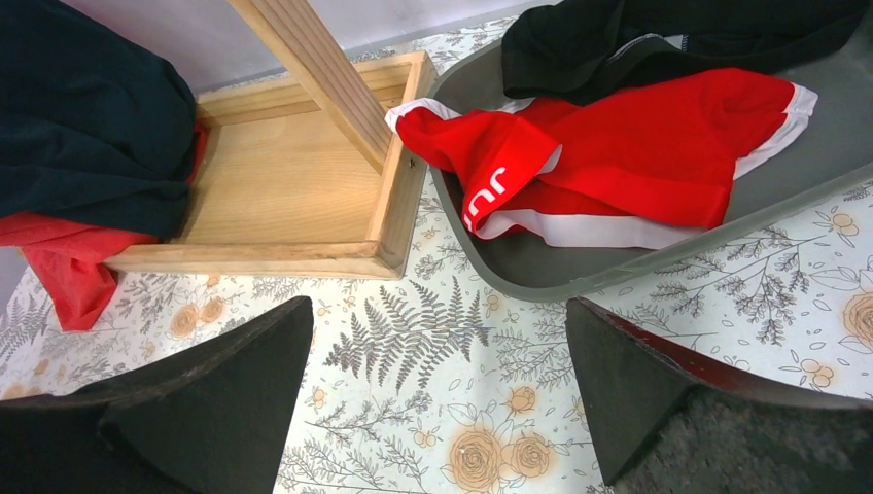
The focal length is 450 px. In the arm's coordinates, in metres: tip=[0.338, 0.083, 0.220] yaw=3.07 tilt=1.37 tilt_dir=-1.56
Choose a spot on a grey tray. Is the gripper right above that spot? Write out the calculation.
Grey tray: at (540, 273)
Spot straight below the gripper: (548, 400)
Gap right in the image ~ 0.005 m
Gap up in the image ~ 0.100 m
Image right, in the arm's axes = (cos(yaw), sin(yaw)) = (cos(3.07), sin(3.07)) = (-0.997, 0.072)
Image up, in the arm's axes = (-sin(yaw), cos(yaw)) = (-0.072, -0.997)
Move = gap right * image right + gap up * image up = 0.005 * (-0.997, 0.072) + 0.100 * (-0.072, -0.997) = (-0.012, -0.099) m
Goal = tip + move = (0.338, 0.083) + (-0.012, -0.099) = (0.326, -0.016) m
Length of the move = sqrt((-0.012)**2 + (-0.099)**2) = 0.100 m
Lined up (within 0.02 m)? 0.100 >= 0.02, so no
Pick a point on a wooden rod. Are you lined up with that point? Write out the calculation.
Wooden rod: at (289, 41)
Spot straight below the gripper: (548, 400)
Gap right in the image ~ -0.118 m
Gap up in the image ~ 0.212 m
Image right, in the arm's axes = (cos(yaw), sin(yaw)) = (cos(3.07), sin(3.07)) = (-0.997, 0.072)
Image up, in the arm's axes = (-sin(yaw), cos(yaw)) = (-0.072, -0.997)
Move = gap right * image right + gap up * image up = -0.118 * (-0.997, 0.072) + 0.212 * (-0.072, -0.997) = (0.102, -0.220) m
Goal = tip + move = (0.338, 0.083) + (0.102, -0.220) = (0.440, -0.137) m
Length of the move = sqrt(0.102**2 + (-0.220)**2) = 0.242 m
Lined up (within 0.02 m)? 0.242 >= 0.02, so no
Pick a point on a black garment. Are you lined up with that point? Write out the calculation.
Black garment: at (762, 36)
Spot straight below the gripper: (548, 400)
Gap right in the image ~ 0.205 m
Gap up in the image ~ 0.265 m
Image right, in the arm's axes = (cos(yaw), sin(yaw)) = (cos(3.07), sin(3.07)) = (-0.997, 0.072)
Image up, in the arm's axes = (-sin(yaw), cos(yaw)) = (-0.072, -0.997)
Move = gap right * image right + gap up * image up = 0.205 * (-0.997, 0.072) + 0.265 * (-0.072, -0.997) = (-0.223, -0.249) m
Goal = tip + move = (0.338, 0.083) + (-0.223, -0.249) = (0.115, -0.166) m
Length of the move = sqrt((-0.223)**2 + (-0.249)**2) = 0.334 m
Lined up (within 0.02 m)? 0.334 >= 0.02, so no
